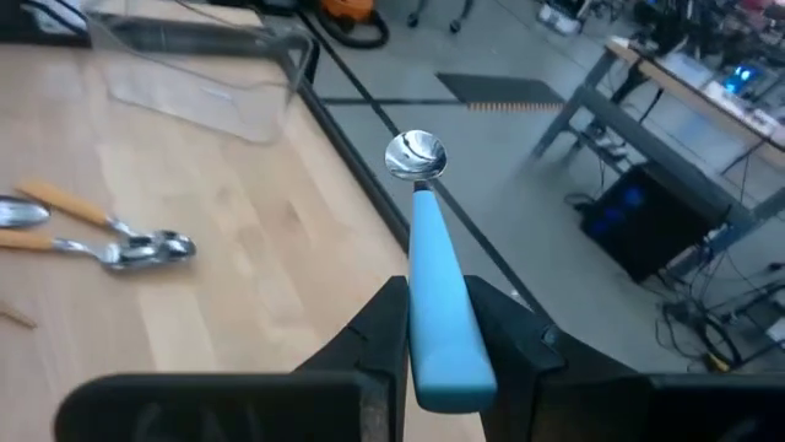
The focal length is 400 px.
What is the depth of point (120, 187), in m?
0.433
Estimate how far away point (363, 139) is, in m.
2.260
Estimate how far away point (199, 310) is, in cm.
37.7
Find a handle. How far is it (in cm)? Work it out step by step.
Position in the image: (42, 190)
Edge pixels: (21, 182), (108, 220)
Size in the image = √((108 - 21)² + (220 - 182)²) = 95 px
Real size ≈ 9.2 cm
Distance from the camera = focal length · real size / size in the image = 400 · 9.2 / 95 = 38.7 cm
